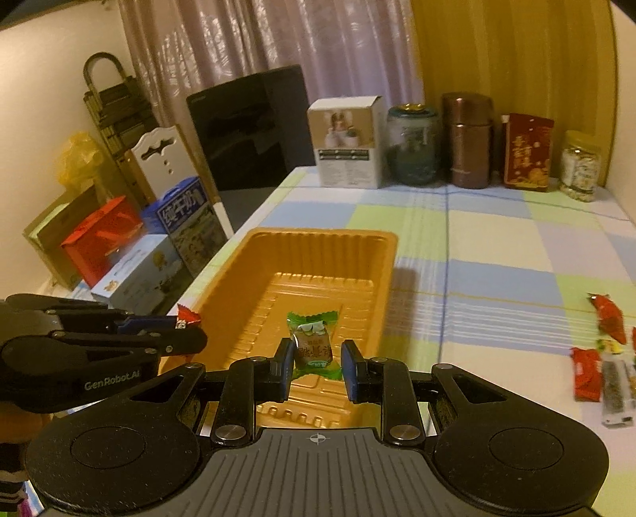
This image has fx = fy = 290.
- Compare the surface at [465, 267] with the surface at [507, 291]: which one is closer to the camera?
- Comparing the surface at [465, 267] and the surface at [507, 291], the smaller distance from the camera belongs to the surface at [507, 291].
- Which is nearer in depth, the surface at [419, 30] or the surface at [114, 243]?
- Of the surface at [419, 30] and the surface at [114, 243], nearest the camera position is the surface at [419, 30].
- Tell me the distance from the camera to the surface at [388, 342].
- The surface at [388, 342] lies at roughly 33 cm from the camera.
